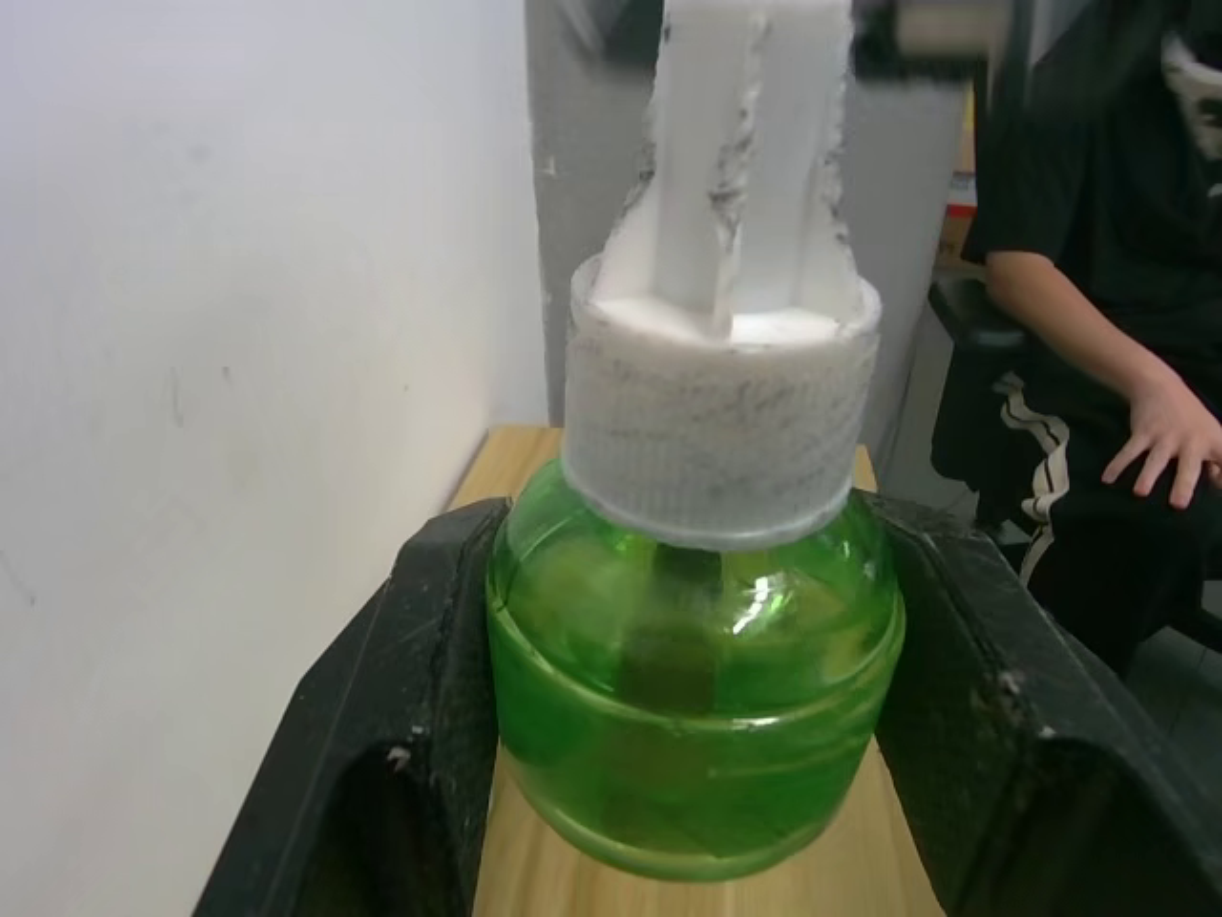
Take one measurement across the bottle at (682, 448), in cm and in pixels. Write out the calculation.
Physical span ~ 7.2 cm
Endpoints: (655, 90), (716, 878)
Span in the image = sqrt((716 - 655)**2 + (878 - 90)**2) = 790 px
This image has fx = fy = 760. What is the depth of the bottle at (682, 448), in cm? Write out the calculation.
Distance = focal length * physical span / span in the image = 760 * 7.2 / 790 = 6.9 cm
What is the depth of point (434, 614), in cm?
6.7
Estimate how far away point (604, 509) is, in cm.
6.5
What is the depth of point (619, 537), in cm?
6.7
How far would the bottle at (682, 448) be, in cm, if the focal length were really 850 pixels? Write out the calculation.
Distance = focal length * physical span / span in the image = 850 * 7.2 / 790 = 7.7 cm
